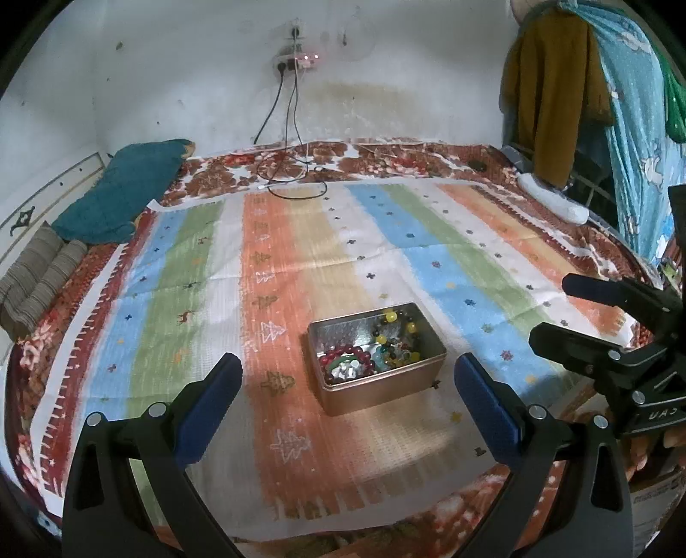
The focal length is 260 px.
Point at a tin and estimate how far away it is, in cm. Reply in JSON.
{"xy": [377, 389], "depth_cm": 26.0}
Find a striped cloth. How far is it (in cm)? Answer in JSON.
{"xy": [428, 258], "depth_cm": 52.2}
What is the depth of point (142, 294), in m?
0.40
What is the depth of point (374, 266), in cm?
49.2
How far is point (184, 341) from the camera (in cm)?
33.2
